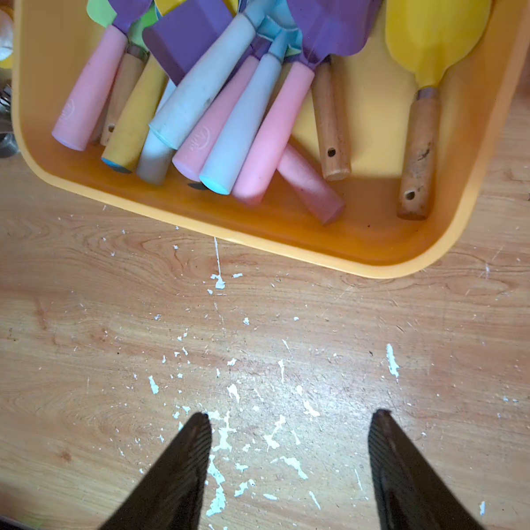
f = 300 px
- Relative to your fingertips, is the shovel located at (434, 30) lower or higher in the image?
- Higher.
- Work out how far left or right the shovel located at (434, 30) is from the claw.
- 10.2cm right.
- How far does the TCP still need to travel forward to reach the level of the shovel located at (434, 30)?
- 20.1cm.
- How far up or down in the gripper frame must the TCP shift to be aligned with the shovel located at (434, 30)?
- 13.0cm up.
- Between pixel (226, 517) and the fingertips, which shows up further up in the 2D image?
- The fingertips.
